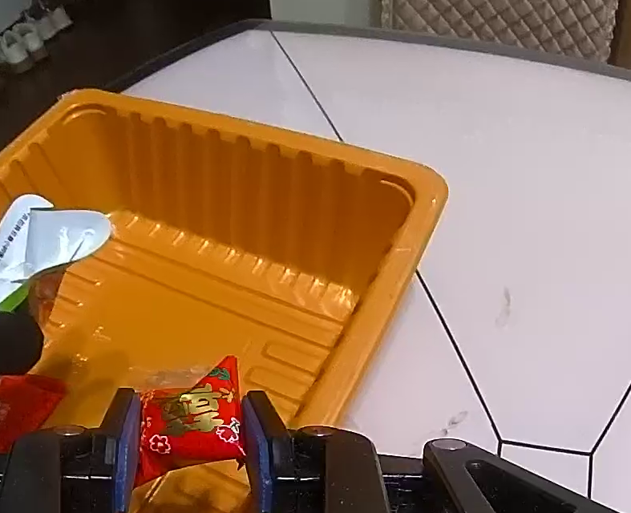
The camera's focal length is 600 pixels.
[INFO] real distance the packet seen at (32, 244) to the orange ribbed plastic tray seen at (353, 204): 14.6 cm
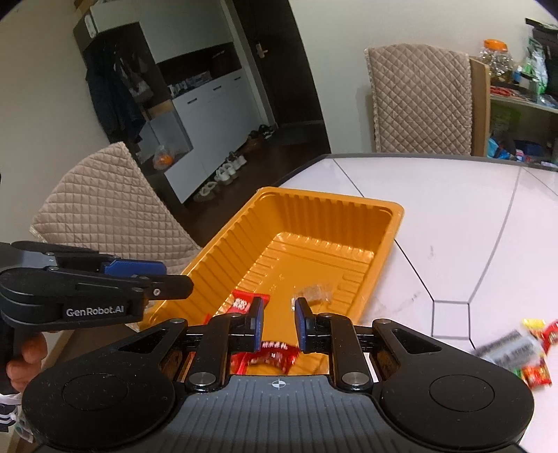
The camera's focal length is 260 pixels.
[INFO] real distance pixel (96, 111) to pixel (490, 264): 229.5 cm
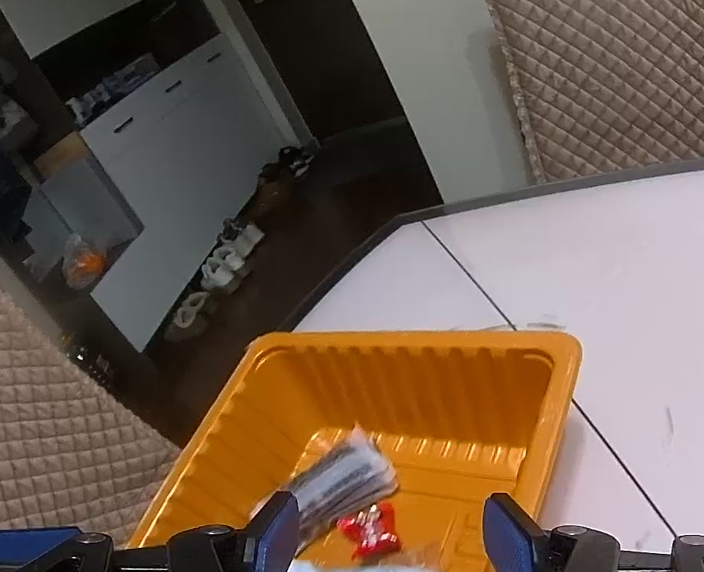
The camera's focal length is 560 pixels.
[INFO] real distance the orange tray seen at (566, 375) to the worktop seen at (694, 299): 15.4 cm
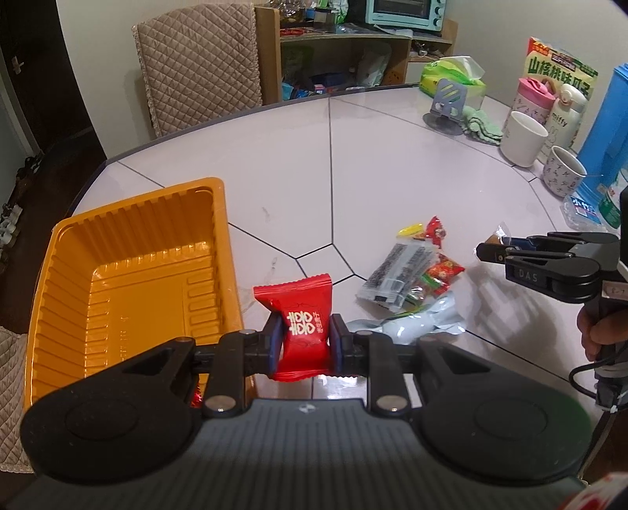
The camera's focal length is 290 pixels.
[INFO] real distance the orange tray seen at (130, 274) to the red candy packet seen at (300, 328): 24.5 cm
